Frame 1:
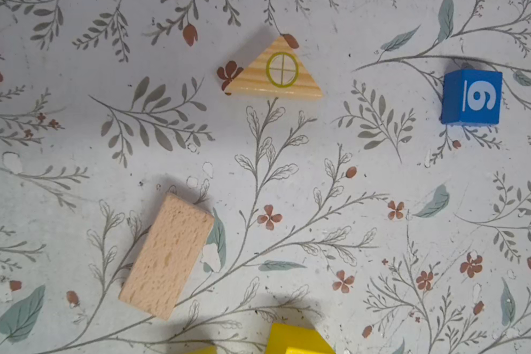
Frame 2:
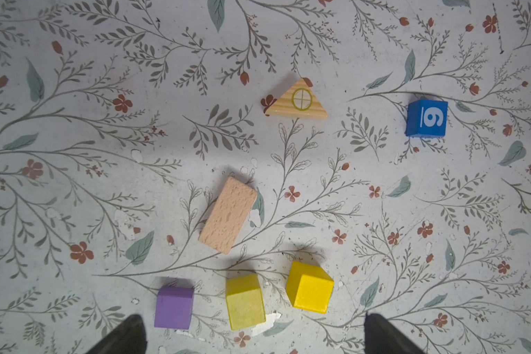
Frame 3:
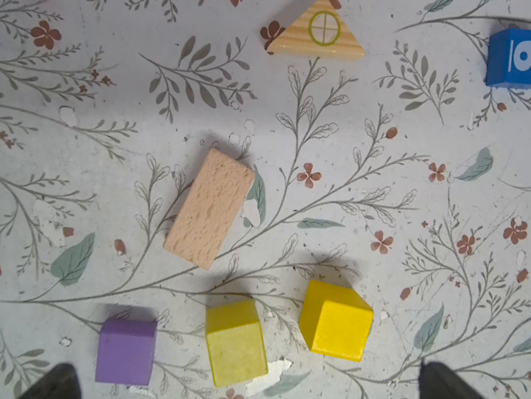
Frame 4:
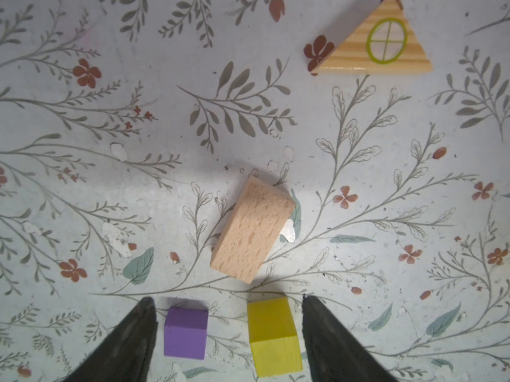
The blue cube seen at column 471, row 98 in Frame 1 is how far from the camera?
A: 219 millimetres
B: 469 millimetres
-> A: 219 millimetres
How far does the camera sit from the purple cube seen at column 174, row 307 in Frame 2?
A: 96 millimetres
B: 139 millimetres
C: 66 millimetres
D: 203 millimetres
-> D: 203 millimetres
